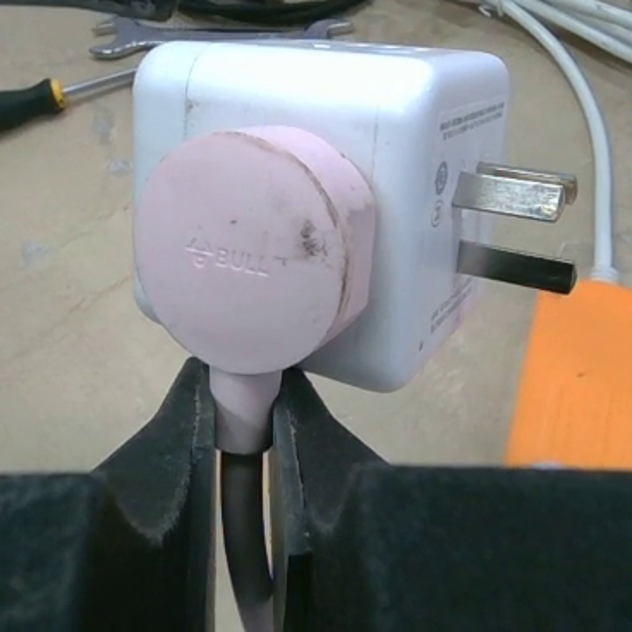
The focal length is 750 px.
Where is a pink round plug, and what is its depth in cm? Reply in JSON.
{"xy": [255, 206], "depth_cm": 10.3}
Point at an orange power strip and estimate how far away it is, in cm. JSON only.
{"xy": [593, 373], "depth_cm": 27.9}
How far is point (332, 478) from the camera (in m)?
0.082
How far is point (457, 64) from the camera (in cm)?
12.4
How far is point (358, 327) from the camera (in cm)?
12.2
